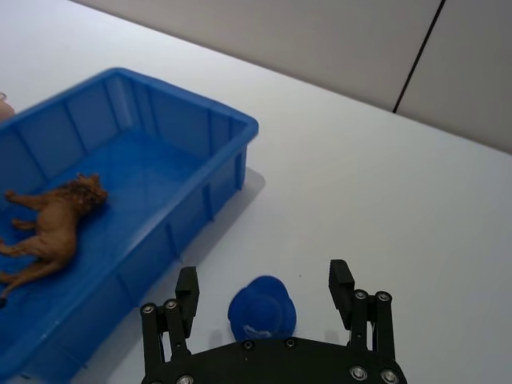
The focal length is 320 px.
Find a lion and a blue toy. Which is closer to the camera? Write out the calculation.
Lion: at (50, 228), depth: about 23.7 cm
Blue toy: at (262, 310), depth: about 18.9 cm
Comparison: 18.9 < 23.7
Closer: blue toy
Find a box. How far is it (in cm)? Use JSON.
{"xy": [210, 118], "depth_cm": 29.4}
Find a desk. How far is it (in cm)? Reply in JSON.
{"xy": [360, 184], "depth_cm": 33.1}
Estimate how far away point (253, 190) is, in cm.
31.5
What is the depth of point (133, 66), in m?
0.473
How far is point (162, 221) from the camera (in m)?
0.205
